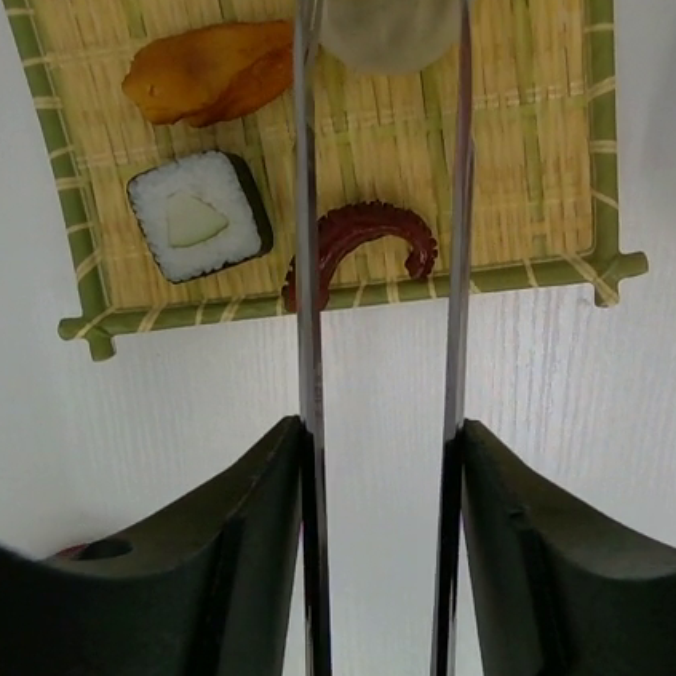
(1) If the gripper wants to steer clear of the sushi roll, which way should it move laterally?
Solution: Right
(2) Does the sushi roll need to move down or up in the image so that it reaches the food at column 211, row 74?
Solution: Up
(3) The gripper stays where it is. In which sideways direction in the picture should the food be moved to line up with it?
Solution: Right
